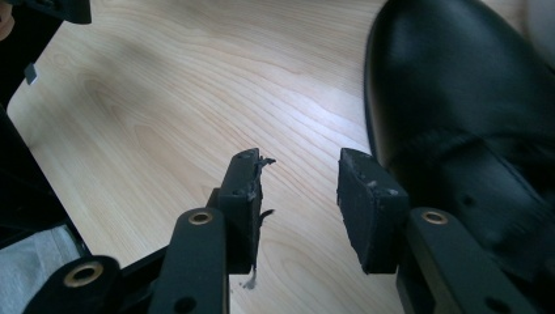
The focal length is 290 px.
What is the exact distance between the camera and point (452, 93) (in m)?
0.106

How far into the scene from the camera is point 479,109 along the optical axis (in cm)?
9.4

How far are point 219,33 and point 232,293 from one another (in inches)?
9.93

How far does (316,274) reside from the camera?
0.190 meters

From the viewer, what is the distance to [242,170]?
8.7 cm

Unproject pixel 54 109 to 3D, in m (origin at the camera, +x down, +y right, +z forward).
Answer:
(-0.068, -0.321, 0.407)

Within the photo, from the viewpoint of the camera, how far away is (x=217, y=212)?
0.238ft

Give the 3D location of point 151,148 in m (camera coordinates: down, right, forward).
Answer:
(-0.009, -0.130, 0.295)

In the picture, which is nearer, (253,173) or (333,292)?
(253,173)

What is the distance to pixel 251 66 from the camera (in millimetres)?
269

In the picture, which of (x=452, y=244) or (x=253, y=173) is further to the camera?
(x=253, y=173)

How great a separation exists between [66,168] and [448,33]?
41.2cm

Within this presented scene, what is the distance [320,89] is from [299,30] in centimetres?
6.7

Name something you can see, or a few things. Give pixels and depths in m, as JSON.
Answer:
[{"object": "black shoe", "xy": [460, 85], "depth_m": 0.107}]

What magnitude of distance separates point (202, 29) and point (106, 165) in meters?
0.186

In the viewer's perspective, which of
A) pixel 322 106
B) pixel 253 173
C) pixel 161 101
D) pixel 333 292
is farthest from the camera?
pixel 161 101

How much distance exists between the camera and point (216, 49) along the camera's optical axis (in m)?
0.297

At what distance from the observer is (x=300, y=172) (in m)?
0.216
